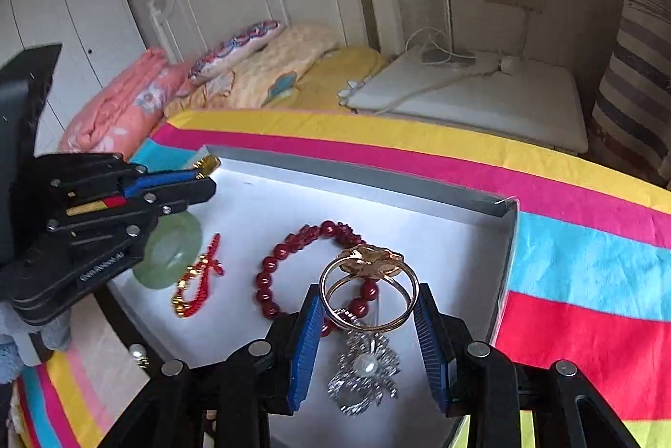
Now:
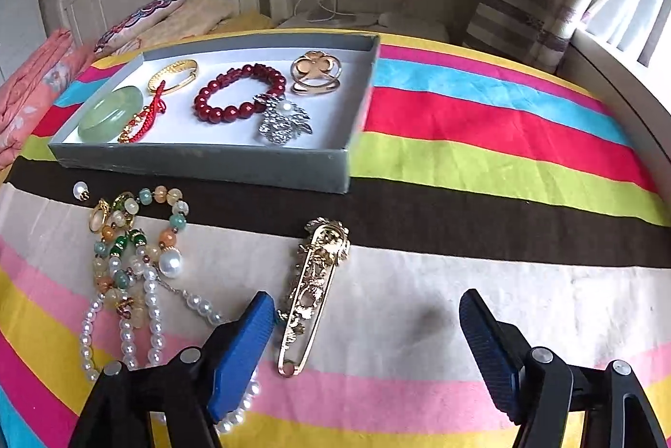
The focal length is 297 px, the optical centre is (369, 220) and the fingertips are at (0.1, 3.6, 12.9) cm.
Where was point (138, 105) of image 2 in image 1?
[195, 251]
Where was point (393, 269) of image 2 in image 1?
out of view
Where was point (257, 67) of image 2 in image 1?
[341, 228]
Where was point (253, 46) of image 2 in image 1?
[341, 177]
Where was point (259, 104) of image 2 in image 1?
[336, 324]
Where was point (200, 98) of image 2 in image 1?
[262, 278]
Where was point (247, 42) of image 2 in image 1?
[331, 172]
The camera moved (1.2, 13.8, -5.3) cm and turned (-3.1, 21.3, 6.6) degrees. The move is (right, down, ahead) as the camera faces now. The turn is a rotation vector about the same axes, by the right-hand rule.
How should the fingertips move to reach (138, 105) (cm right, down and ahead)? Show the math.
Same point in image 1: (195, 251)
Lens distortion: too large to triangulate
Depth: about 19.2 cm
Right of the camera: about -20.9 cm
Down from the camera: about -10.4 cm
Offset = (right, down, depth) - fingertips = (-20.9, -10.4, 19.2) - (0.1, 3.6, 12.9) = (-21.0, -14.0, 6.3) cm
Between the fingers? no
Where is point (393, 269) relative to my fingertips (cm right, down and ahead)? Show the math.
Same point in image 1: out of view, so can't triangulate
Depth: about 13.5 cm
Right of the camera = (x - centre x) * depth / focal length = (393 - 369) * 13.5 / 297 = 1.1 cm
Down from the camera = (y - centre y) * depth / focal length = (269 - 220) * 13.5 / 297 = 2.2 cm
Offset = (right, down, depth) - fingertips = (1.1, 2.2, 13.5) - (0.1, 3.6, 12.9) = (1.0, -1.4, 0.6) cm
Between the fingers? maybe
